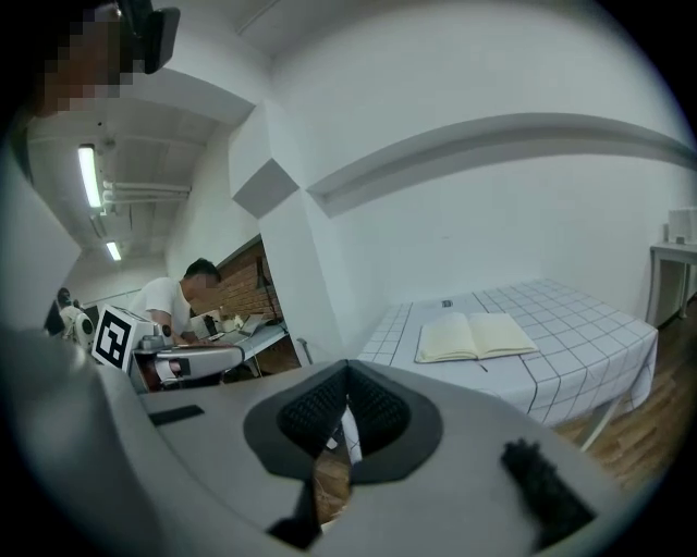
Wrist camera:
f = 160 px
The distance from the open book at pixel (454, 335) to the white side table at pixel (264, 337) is 101.7 centimeters.
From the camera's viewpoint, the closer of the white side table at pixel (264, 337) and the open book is the open book.
